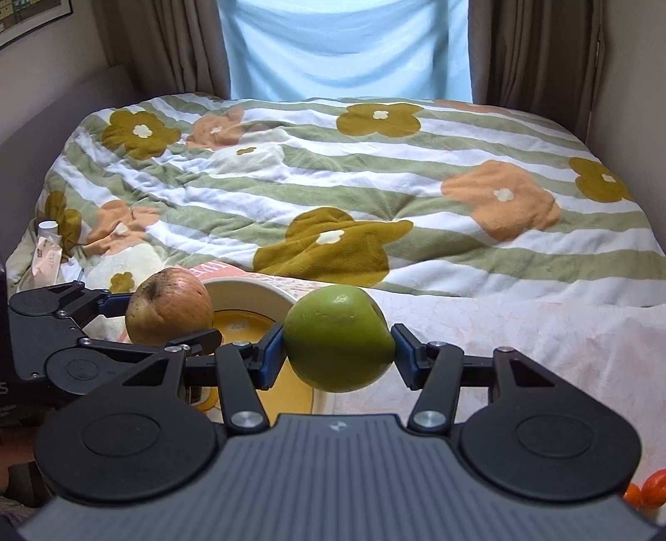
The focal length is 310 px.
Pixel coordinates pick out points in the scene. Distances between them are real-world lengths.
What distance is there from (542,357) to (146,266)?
2.360ft

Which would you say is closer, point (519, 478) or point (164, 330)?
point (519, 478)

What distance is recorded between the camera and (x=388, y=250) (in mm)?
550

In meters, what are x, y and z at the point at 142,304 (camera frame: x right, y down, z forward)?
(-0.132, 0.033, 0.181)

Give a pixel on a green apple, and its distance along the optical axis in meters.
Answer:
[338, 337], 0.114 meters

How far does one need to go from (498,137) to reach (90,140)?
4.472 feet

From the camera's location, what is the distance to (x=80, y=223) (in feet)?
2.187

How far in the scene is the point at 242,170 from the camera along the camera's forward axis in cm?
80.9

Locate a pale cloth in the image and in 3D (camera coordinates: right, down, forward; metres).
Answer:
(520,329), at (0.166, 0.067, 0.239)

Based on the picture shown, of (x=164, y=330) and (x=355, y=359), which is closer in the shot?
(x=355, y=359)

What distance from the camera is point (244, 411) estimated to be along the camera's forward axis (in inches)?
2.39

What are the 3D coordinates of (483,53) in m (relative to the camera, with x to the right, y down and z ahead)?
(0.582, -0.804, 0.932)

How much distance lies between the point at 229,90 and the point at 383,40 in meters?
0.779

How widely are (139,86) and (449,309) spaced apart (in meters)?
1.659

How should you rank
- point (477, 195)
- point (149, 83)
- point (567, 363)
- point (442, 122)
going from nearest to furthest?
point (567, 363) < point (477, 195) < point (442, 122) < point (149, 83)

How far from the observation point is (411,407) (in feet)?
0.680

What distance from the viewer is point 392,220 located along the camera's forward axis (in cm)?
63.7

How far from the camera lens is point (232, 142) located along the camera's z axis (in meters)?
0.938

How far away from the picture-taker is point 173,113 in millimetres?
1074
